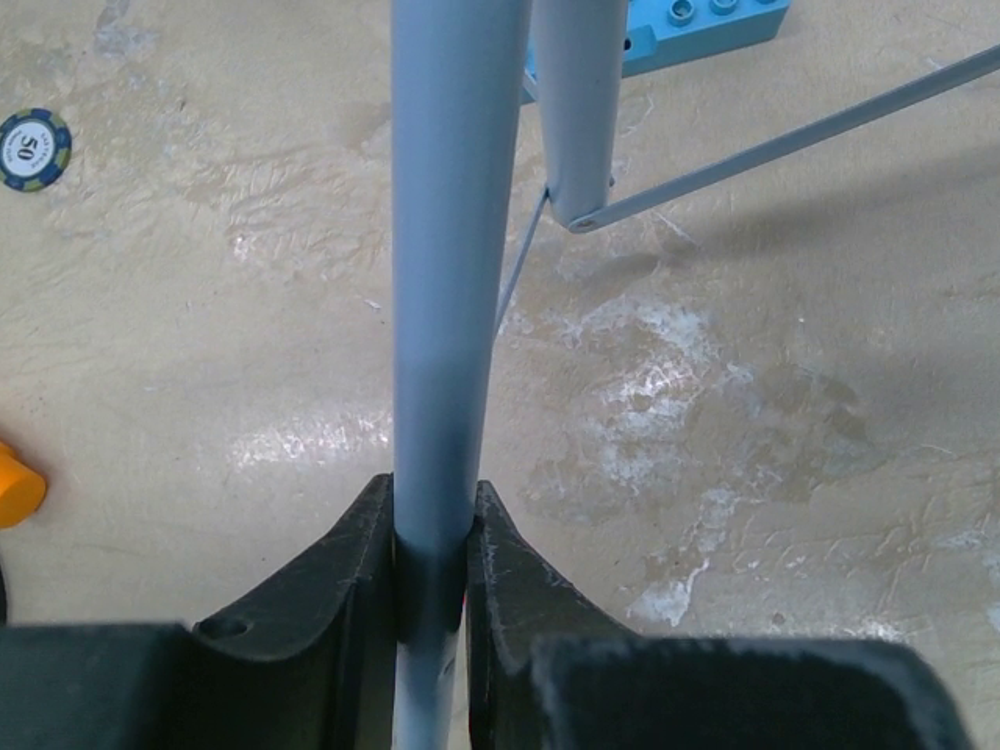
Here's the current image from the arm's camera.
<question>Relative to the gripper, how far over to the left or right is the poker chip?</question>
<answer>left 7.6 inches</answer>
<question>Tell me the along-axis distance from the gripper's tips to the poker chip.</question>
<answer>8.2 inches</answer>
